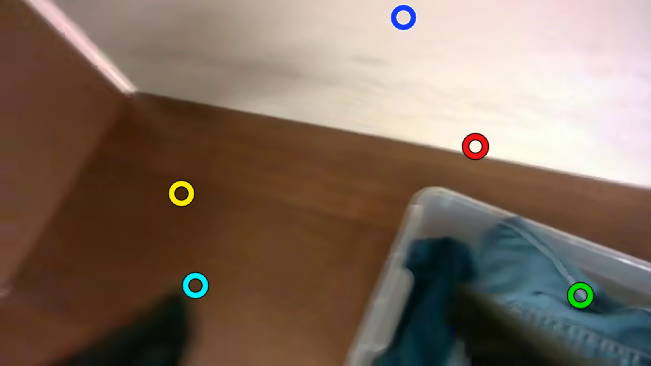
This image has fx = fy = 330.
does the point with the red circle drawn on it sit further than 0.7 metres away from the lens no
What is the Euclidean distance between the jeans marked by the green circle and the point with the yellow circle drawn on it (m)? ~0.562 metres
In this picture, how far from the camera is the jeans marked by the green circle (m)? I'd say 0.301 metres.
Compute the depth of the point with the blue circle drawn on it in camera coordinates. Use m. Depth: 0.341 metres.
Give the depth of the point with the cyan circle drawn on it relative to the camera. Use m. I'd say 0.501 metres.
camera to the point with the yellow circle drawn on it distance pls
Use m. It's roughly 0.571 metres from the lens.
